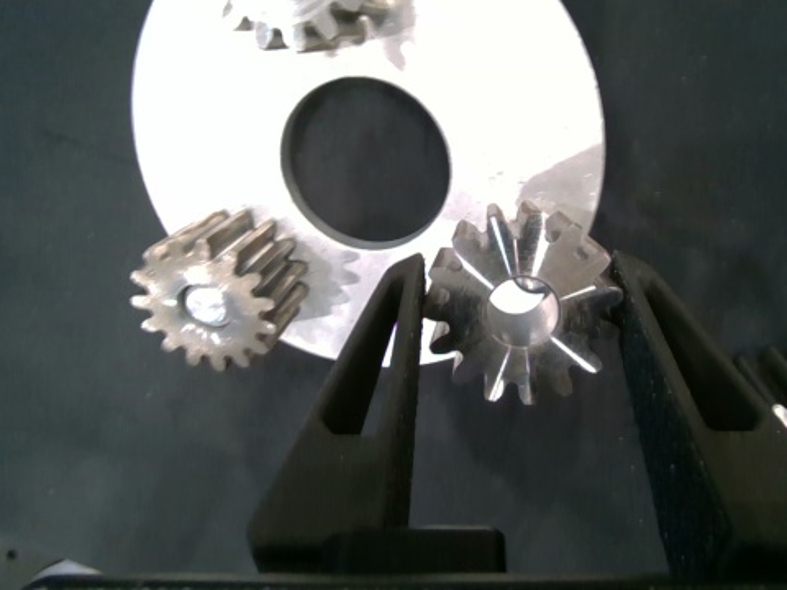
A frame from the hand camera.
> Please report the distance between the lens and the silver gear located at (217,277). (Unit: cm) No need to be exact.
14 centimeters
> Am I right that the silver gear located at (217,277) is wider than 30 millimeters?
yes
